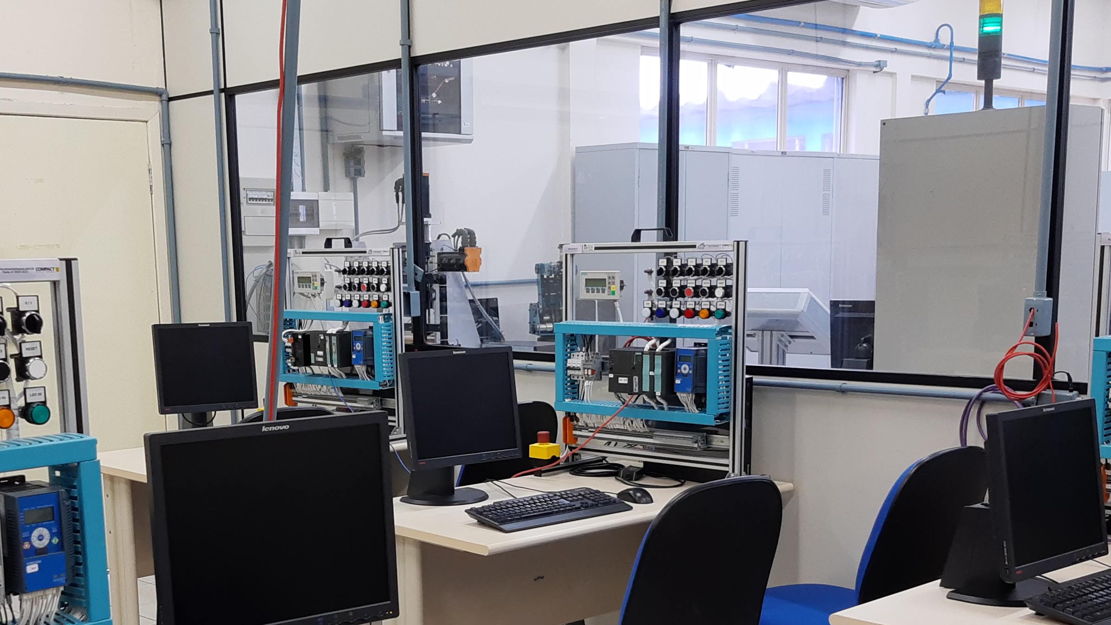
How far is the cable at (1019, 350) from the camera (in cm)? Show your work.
Endpoints: (1034, 297), (1019, 403)
Physical size ≈ 26.8 cm
Size in pixels = √((1034 − 1019)² + (403 − 297)²) = 107 px
Focal length ≈ 1390 px
Depth = focal length × physical size ÷ size in pixels = 1390 × 26.8 ÷ 107 = 348.1 cm
